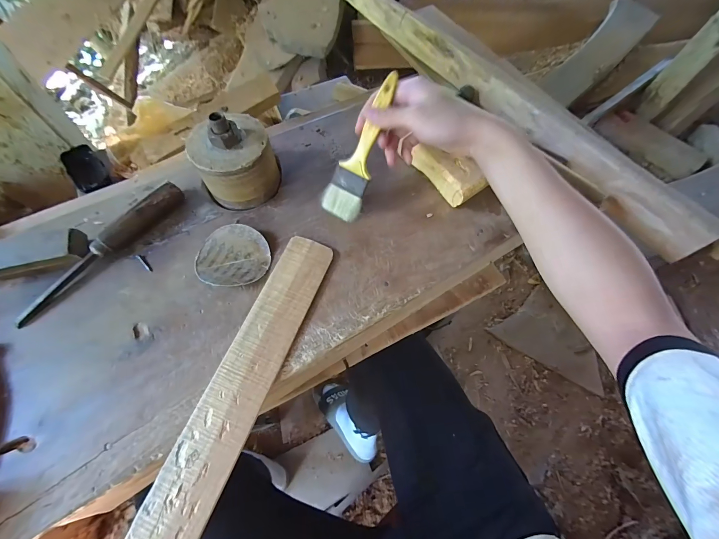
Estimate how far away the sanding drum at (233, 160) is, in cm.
40.7
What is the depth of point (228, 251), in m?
0.383
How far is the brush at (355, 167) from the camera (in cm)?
38.4
